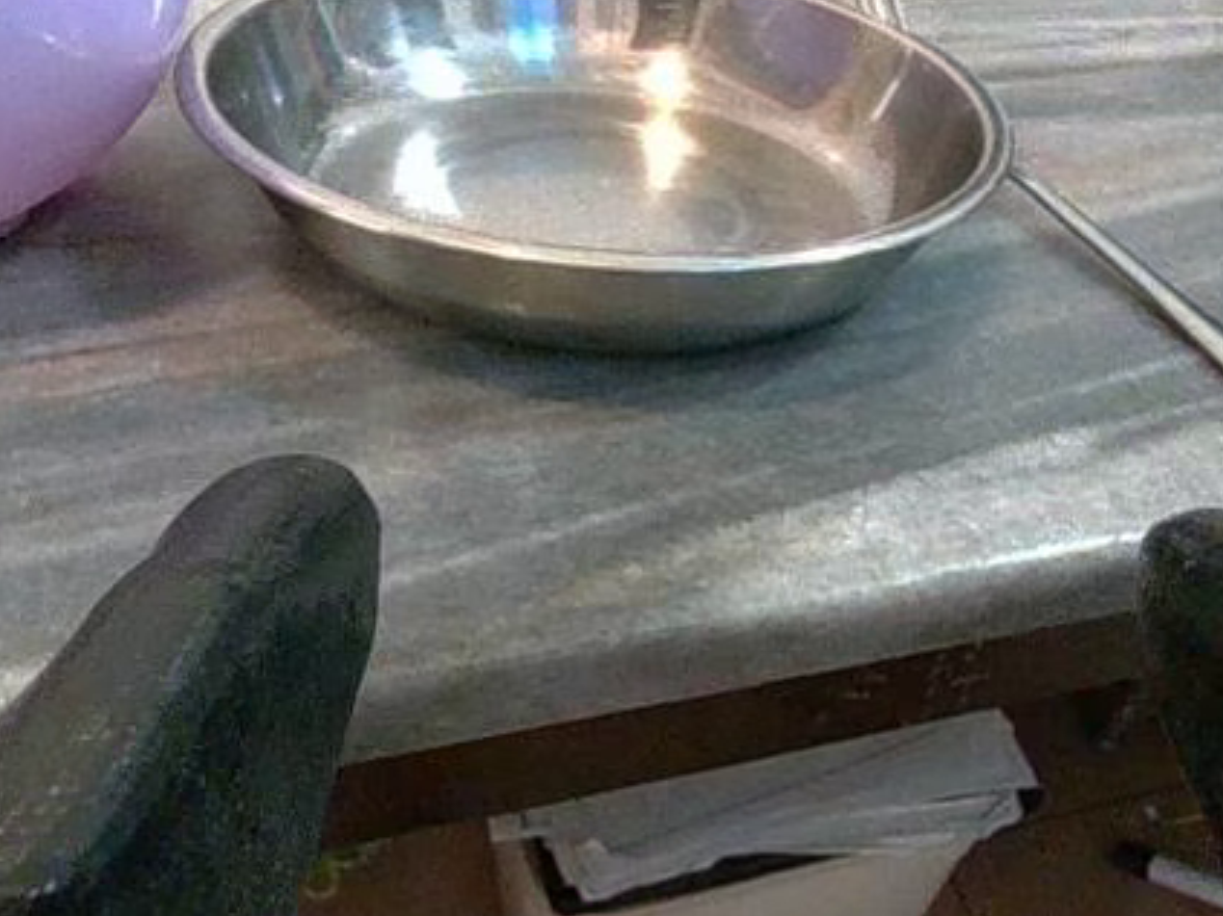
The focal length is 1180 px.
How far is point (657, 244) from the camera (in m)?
0.24
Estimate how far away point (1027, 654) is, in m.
0.19
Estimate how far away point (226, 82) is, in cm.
21.6
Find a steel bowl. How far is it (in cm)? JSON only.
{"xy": [547, 148], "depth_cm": 26.3}
